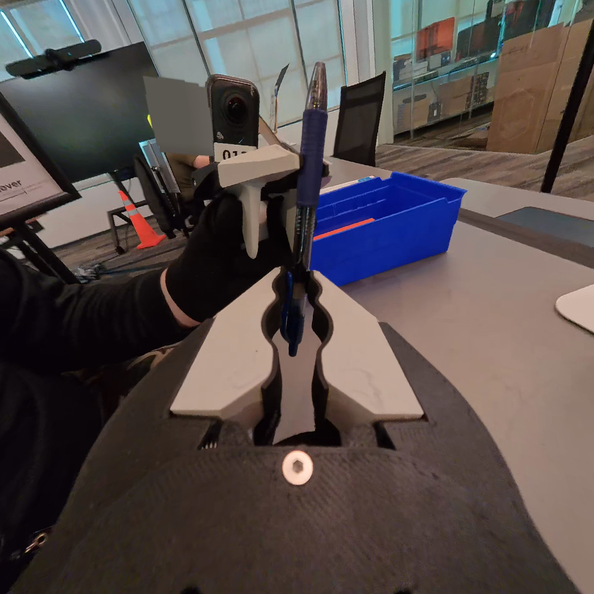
range to the orange cone near (141, 225):
325.4 centimeters
range to the pen near (310, 154):
11.0 centimeters
range to the grey table near (450, 305):
33.5 centimeters
range to the saturated blue bin near (401, 231):
38.2 centimeters
range to pixel (201, 25):
363.8 centimeters
range to pixel (431, 177):
273.9 centimeters
